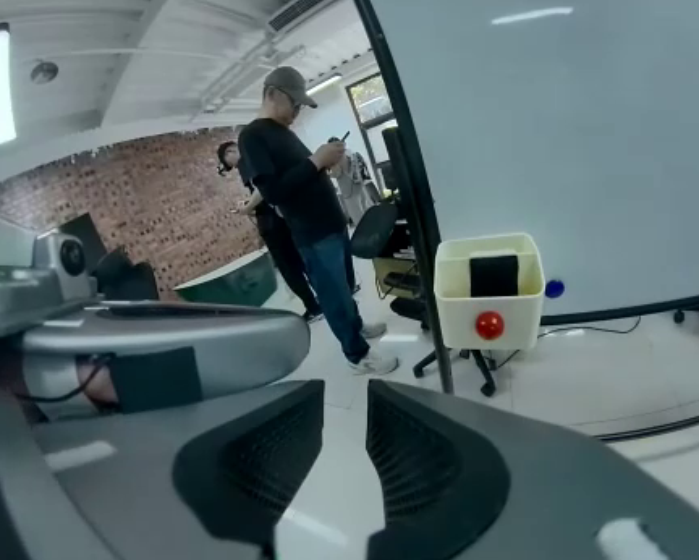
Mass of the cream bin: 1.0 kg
Which is closer to where the photo was taken from, the surface at (466, 47) or the surface at (186, 292)? Format: JSON
Answer: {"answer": "surface at (466, 47)"}
Which lies at the greater depth: the spot at (492, 274) or the surface at (332, 478)? Format: JSON
Answer: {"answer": "surface at (332, 478)"}
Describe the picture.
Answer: Past an open gripper, a man in a cap and dark clothes stands looking at something in his hands, near a whiteboard with a cream bin that has a red ball-shaped object on its front.
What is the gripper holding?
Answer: The gripper is open and isn't holding anything.
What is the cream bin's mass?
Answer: 1.0 kg
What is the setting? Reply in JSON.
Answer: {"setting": "indoor room", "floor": "shiny, pale", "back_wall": "brick"}
